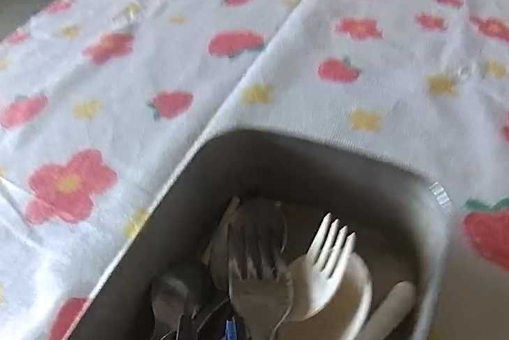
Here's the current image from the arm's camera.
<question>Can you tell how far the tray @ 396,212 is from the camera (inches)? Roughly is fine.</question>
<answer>Around 8 inches.</answer>
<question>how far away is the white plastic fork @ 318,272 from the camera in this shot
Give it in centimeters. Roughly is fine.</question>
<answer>18 centimeters.</answer>
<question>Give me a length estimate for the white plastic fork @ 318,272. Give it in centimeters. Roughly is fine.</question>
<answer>around 4 centimeters</answer>
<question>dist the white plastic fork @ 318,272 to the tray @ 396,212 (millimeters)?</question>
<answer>They're about 53 millimeters apart.</answer>
